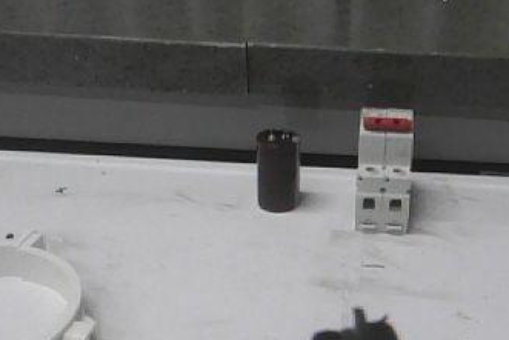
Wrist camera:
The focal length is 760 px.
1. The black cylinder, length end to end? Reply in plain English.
The span of the black cylinder along its longest direction is 57 millimetres.
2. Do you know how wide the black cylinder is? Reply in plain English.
The black cylinder measures 28 millimetres across.
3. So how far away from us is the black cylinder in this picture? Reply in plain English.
The z-distance from the camera to the black cylinder is 508 millimetres.
